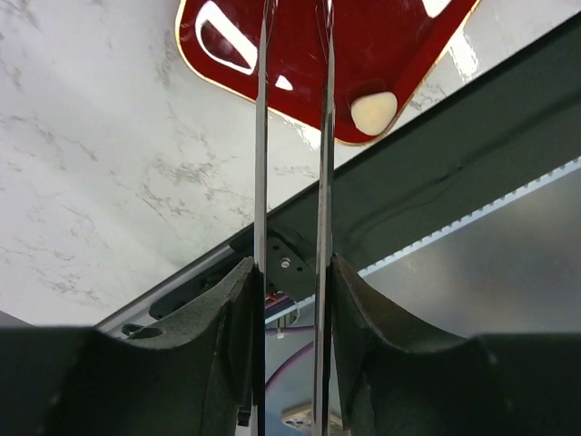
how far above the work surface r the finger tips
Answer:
6.7 inches.
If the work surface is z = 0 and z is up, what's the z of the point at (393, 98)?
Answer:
0.7 inches.
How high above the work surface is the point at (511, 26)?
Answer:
0.0 inches.
